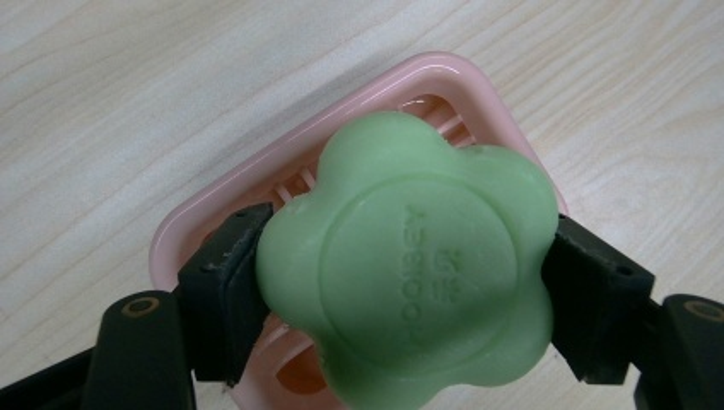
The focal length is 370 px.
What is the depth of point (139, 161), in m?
0.138
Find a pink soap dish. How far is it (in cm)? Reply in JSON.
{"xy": [436, 87], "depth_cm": 12.6}
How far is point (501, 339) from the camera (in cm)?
7.6
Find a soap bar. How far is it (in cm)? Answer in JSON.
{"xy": [400, 255], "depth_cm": 7.1}
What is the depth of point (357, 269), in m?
0.072
